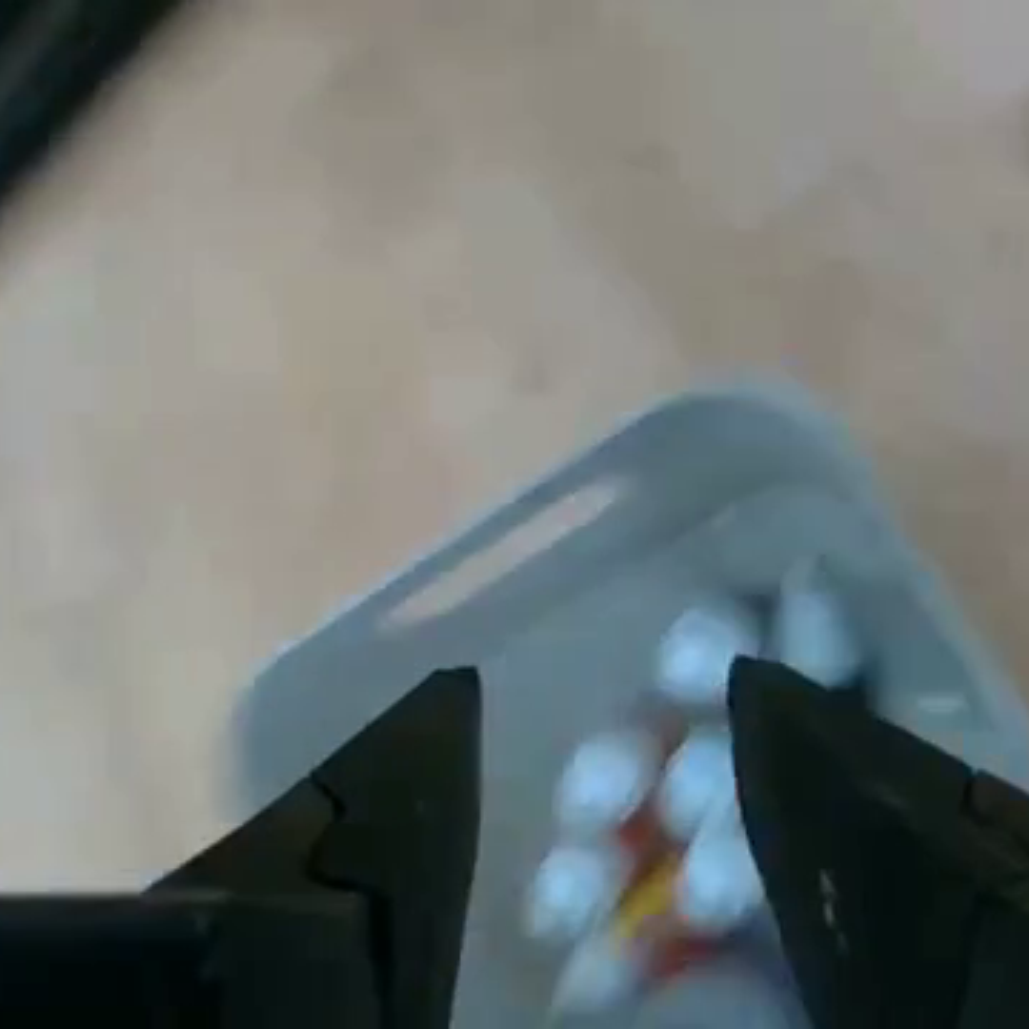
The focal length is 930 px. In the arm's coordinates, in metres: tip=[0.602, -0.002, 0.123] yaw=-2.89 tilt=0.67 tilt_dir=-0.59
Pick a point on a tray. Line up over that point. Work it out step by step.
Tray: pixel (450, 573)
Going straight down, the gripper lands at: (791, 668)
Error right in the image ≈ -0.086 m
Error up in the image ≈ 0.024 m
Image right, in the arm's axes = (cos(yaw), sin(yaw)) = (cos(-2.89), sin(-2.89)) = (-0.969, -0.249)
Image up, in the arm's axes = (-sin(yaw), cos(yaw)) = (0.249, -0.969)
Move = error right × image right + error up × image up = -0.086 × (-0.969, -0.249) + 0.024 × (0.249, -0.969) = (0.089, -0.002) m
Target = tip + move = (0.602, -0.002) + (0.089, -0.002) = (0.691, -0.004) m
Distance to move = √(0.089² + (-0.002)²) = 0.089 m
Lined up already (within 0.02 m)? 0.089 ≥ 0.02, so no
